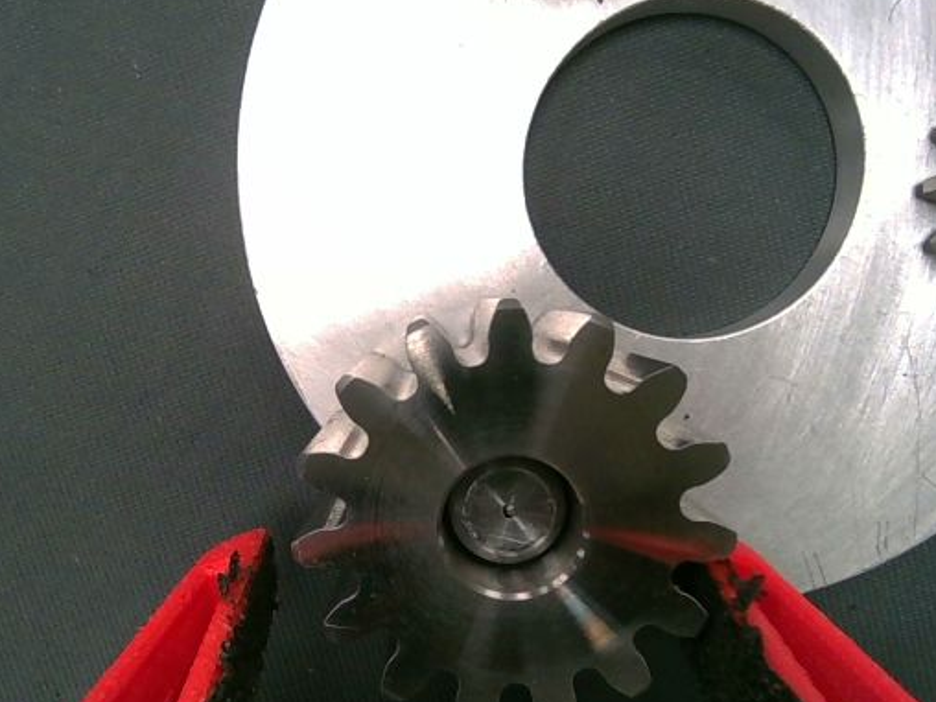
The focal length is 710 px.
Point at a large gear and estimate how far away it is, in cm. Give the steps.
Location: (516, 509)
Endpoints: (450, 671), (592, 315)
Apparent span = √((592 − 450)² + (671 − 315)²) = 383 px
True span ≈ 4.4 cm
Depth = focal length × true span ÷ apparent span = 710 × 4.4 ÷ 383 = 8.2 cm
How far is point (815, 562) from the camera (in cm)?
11.4
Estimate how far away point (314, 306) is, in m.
0.110
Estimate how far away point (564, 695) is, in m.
0.081
